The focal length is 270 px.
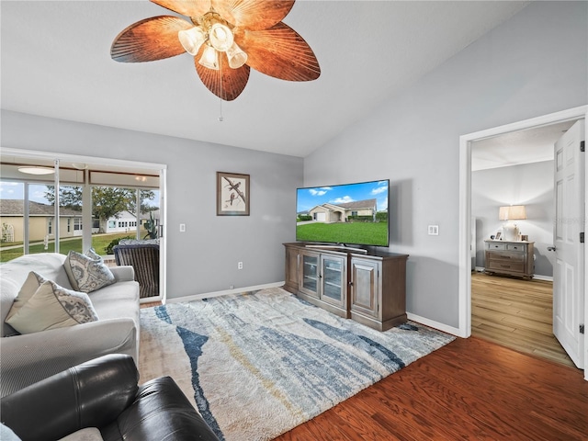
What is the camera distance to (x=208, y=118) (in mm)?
3326

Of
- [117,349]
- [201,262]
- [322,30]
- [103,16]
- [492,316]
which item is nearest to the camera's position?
[117,349]

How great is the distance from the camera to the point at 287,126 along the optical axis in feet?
12.2

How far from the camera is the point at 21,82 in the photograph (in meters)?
2.41

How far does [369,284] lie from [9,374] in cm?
267

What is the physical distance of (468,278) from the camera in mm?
2639

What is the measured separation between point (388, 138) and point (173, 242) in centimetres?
312

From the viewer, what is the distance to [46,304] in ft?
4.60

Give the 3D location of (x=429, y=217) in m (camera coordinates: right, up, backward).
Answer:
(1.49, 0.04, -2.92)

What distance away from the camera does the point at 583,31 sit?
1.99 metres

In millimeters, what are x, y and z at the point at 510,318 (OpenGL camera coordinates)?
(2503, -1132, -3078)

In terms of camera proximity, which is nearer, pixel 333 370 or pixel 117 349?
pixel 117 349

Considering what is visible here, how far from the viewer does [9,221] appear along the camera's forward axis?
302cm

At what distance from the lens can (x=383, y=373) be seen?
200 centimetres

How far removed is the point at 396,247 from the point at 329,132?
1.95 metres

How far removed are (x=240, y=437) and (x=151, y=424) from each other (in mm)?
731

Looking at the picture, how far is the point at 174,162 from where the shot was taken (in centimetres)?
362

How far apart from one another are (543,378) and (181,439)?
251 cm

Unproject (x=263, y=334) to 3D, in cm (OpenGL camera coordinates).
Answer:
(-31, -113, -264)

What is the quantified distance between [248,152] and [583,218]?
3809 millimetres

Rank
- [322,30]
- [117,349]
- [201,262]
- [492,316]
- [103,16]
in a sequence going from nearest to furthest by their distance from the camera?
[117,349], [103,16], [322,30], [492,316], [201,262]

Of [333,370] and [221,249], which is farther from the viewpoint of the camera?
[221,249]

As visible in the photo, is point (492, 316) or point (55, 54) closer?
point (55, 54)
